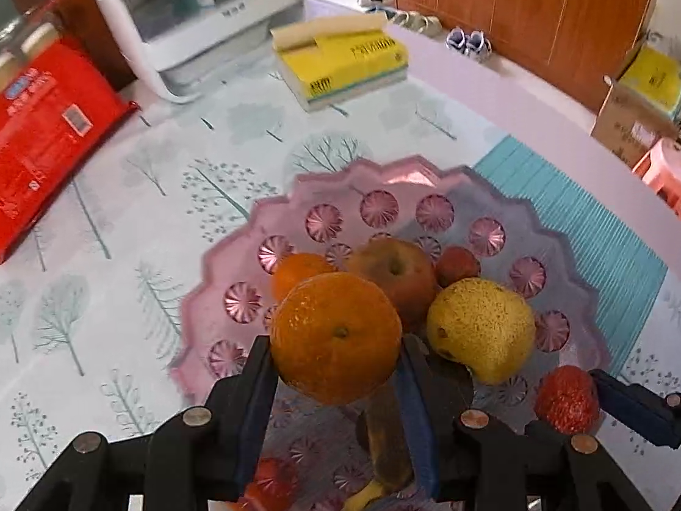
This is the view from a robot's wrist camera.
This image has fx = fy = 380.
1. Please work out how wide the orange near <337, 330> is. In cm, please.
3.7 cm
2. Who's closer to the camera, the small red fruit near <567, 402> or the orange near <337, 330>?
The orange
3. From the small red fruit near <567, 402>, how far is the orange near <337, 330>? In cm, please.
10.4 cm
